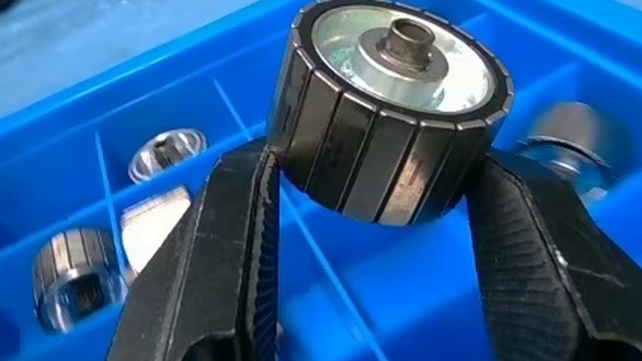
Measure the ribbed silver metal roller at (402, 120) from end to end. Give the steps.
True span ≈ 3.2 cm
Edge pixels: (282, 72), (482, 152)
Span in pixels = sqrt((482 - 282)^2 + (152 - 72)^2) = 215 px
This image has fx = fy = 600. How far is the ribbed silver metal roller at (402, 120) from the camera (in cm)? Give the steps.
Distance from the camera = focal length * true span / span in pixels = 600 * 3.2 / 215 = 8.9 cm
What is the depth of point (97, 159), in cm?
25.1
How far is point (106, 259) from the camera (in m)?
0.198
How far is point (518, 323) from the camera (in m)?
0.074
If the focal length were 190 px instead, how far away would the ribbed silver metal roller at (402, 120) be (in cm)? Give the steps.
Distance from the camera = focal length * true span / span in pixels = 190 * 3.2 / 215 = 2.8 cm
